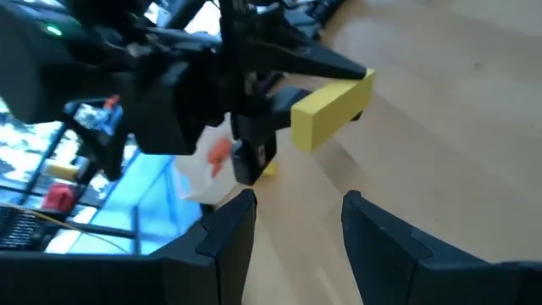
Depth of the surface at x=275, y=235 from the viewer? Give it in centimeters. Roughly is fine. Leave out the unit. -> 45
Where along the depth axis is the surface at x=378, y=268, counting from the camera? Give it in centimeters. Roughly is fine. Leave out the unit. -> 7
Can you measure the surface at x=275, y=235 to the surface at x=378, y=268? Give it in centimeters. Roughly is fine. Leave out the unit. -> 39
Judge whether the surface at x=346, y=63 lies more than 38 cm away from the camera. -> no
